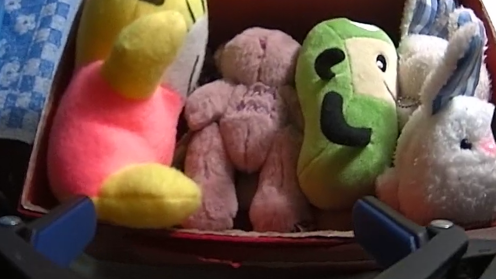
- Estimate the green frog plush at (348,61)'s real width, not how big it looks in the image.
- 5.7 centimeters
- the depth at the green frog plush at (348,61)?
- 23.6 centimeters
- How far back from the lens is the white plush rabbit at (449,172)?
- 16.8 centimeters
